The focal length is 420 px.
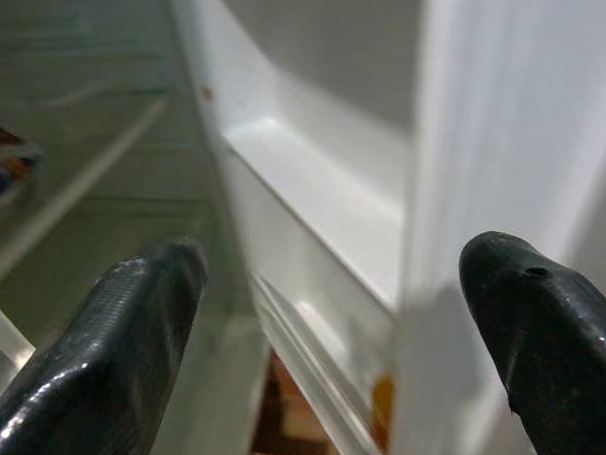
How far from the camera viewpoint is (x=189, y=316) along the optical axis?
9.0 cm

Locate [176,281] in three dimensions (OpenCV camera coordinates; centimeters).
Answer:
(-2.4, 1.0, 8.0)

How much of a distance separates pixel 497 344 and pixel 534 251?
0.021m

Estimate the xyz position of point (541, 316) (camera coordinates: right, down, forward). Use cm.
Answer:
(4.0, 1.5, 6.9)

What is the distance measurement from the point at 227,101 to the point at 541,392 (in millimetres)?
497

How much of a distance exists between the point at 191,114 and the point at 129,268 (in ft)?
1.643

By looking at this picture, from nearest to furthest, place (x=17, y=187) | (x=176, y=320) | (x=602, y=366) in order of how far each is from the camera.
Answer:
(x=602, y=366)
(x=176, y=320)
(x=17, y=187)

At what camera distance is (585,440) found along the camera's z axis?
2.42 inches

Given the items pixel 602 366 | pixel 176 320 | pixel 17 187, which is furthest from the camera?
pixel 17 187

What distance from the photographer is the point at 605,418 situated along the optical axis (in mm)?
58

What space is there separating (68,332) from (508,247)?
3.27 inches

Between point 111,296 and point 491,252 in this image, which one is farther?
point 491,252

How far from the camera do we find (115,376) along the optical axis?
0.060m

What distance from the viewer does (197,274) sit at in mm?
94

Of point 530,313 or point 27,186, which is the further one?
point 27,186

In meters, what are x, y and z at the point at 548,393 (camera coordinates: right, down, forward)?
(0.041, 0.028, 0.068)

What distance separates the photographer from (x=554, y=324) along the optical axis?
6.6 cm

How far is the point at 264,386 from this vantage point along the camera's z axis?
2.099ft

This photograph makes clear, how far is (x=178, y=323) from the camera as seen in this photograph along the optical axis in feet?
0.271

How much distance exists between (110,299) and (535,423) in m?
0.076

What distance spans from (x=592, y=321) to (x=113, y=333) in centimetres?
7.1

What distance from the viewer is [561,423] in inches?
2.59

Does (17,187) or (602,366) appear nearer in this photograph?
(602,366)
